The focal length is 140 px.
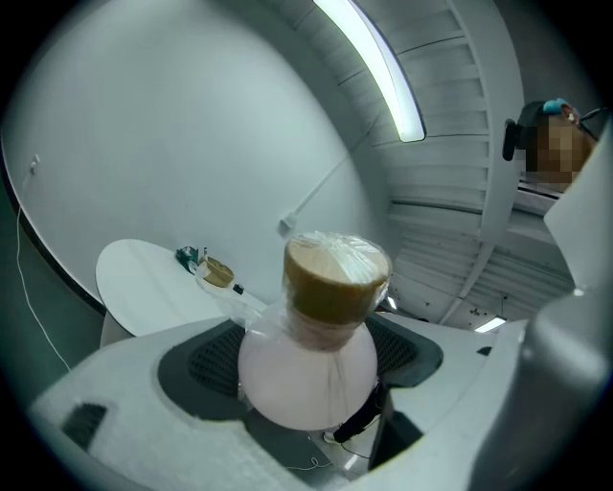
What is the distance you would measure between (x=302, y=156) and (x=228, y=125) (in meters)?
0.52

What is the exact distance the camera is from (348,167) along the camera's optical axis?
119.7cm

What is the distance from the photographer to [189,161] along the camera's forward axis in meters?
0.57

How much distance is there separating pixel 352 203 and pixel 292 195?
658mm

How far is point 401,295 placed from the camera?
3.96 meters

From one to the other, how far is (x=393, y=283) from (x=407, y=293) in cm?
56.8

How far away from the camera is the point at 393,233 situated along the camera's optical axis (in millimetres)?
2007

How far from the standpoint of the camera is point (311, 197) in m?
1.06

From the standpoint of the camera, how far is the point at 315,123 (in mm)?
912

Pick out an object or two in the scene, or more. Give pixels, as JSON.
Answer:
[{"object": "small bottle", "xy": [320, 327]}]

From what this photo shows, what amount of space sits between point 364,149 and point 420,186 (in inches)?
30.67

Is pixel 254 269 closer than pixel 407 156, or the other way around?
pixel 254 269

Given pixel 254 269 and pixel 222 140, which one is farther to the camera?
pixel 254 269

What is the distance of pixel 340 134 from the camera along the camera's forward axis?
1.06m

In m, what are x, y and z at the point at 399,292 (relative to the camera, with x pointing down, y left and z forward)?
(1.425, -2.782, 3.806)

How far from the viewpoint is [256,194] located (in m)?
0.83

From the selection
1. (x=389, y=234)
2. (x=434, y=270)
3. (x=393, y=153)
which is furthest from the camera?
(x=434, y=270)

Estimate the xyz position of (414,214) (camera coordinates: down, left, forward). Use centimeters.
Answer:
(-38.6, -136.0, 157.8)
